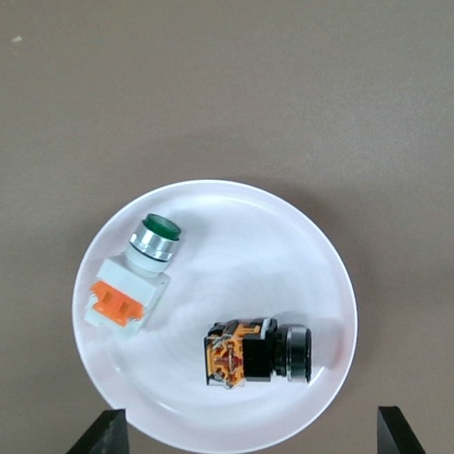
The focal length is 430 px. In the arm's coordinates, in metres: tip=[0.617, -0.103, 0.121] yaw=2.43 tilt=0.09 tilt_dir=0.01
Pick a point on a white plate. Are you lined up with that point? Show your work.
White plate: at (251, 258)
Going straight down, the gripper lands at: (273, 320)
Offset right in the image ≈ -0.014 m
Offset up in the image ≈ 0.039 m
Image right, in the arm's axes = (cos(yaw), sin(yaw)) = (cos(2.43), sin(2.43)) = (-0.757, 0.653)
Image up, in the arm's axes = (-sin(yaw), cos(yaw)) = (-0.653, -0.757)
Move = offset right × image right + offset up × image up = -0.014 × (-0.757, 0.653) + 0.039 × (-0.653, -0.757) = (-0.015, -0.039) m
New position = tip + move = (0.617, -0.103) + (-0.015, -0.039) = (0.602, -0.142) m
Distance to move = √((-0.015)² + (-0.039)²) = 0.042 m
Lined up (within 0.02 m)? 0.042 ≥ 0.02, so no
